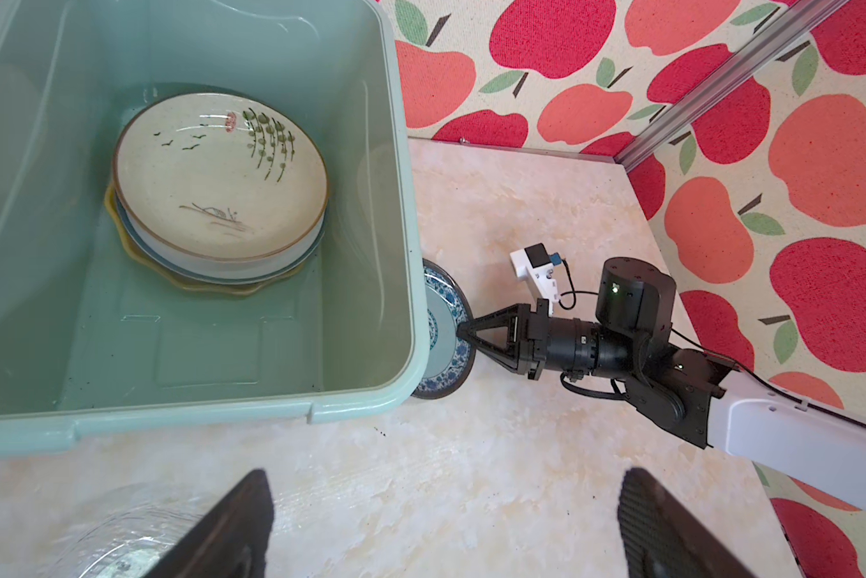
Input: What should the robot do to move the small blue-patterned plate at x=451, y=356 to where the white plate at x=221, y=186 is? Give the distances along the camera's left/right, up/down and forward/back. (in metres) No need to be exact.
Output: 0.22 to the left, 0.17 up and 0.08 back
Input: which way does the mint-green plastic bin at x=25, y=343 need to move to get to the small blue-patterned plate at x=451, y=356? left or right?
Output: right
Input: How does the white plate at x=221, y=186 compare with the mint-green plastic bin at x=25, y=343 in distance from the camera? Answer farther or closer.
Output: farther
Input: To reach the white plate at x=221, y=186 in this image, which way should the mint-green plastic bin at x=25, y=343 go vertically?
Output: up
